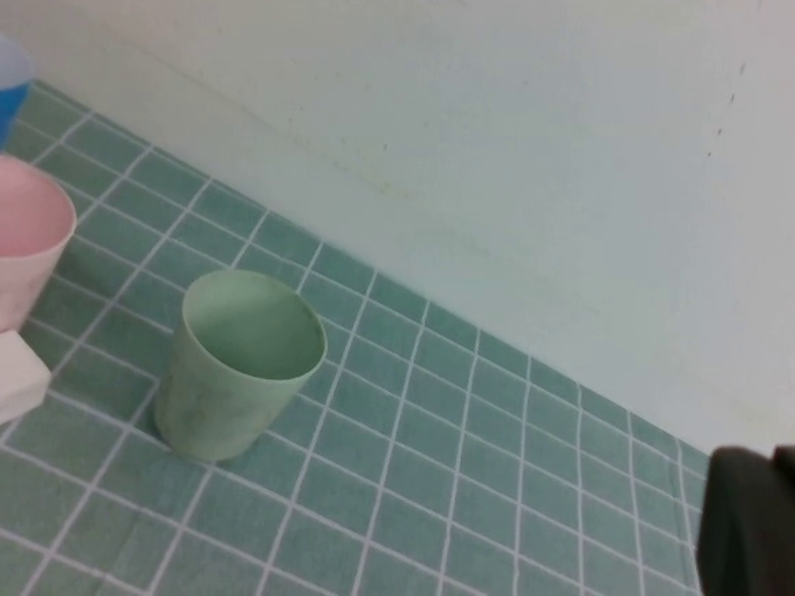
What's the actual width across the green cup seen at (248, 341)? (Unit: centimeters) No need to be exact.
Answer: 7 centimeters.
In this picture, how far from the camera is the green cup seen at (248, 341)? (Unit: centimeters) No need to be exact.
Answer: 49 centimeters.
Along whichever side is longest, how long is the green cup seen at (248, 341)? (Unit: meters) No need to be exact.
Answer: 0.11 meters.
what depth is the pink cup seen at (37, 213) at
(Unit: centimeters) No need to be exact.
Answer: 43 centimeters.
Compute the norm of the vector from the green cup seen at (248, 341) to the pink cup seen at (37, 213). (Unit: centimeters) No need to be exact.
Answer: 13 centimeters.
